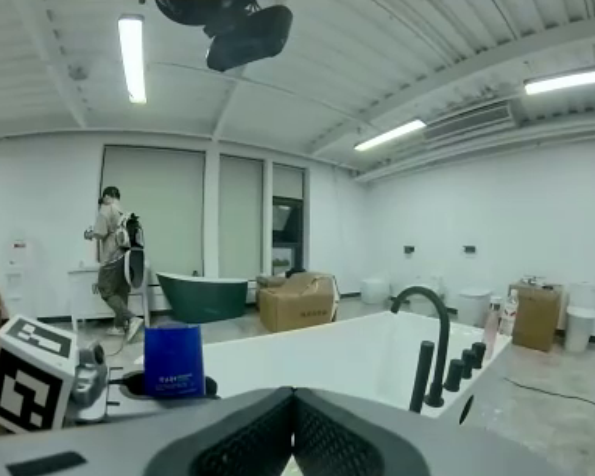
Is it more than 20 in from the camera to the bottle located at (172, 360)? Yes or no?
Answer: No
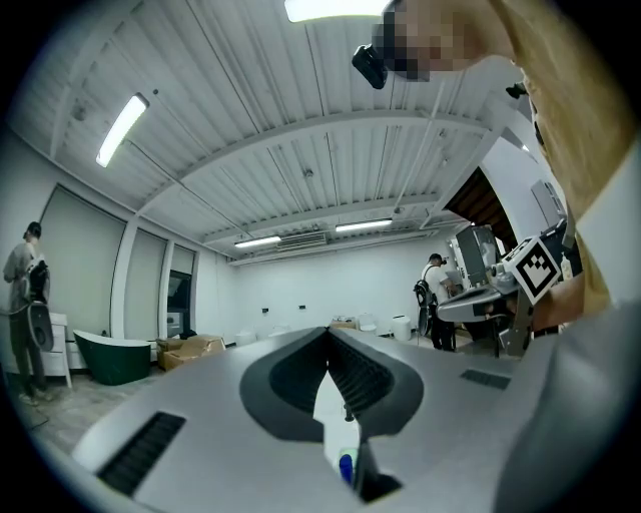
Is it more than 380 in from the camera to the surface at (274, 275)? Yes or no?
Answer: No
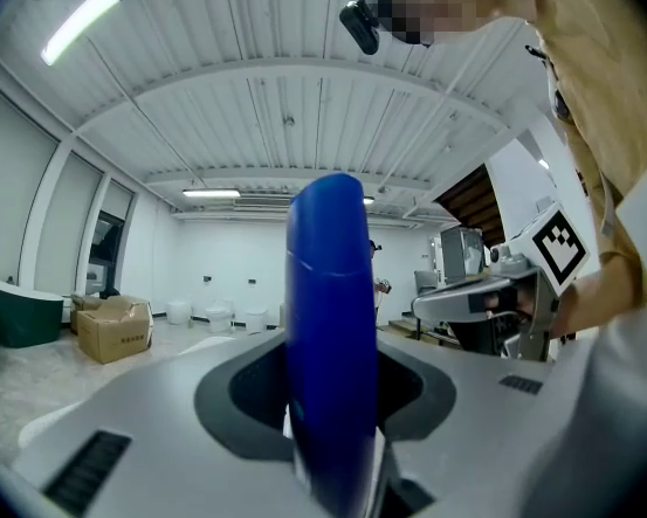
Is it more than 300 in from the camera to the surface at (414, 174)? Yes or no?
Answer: No
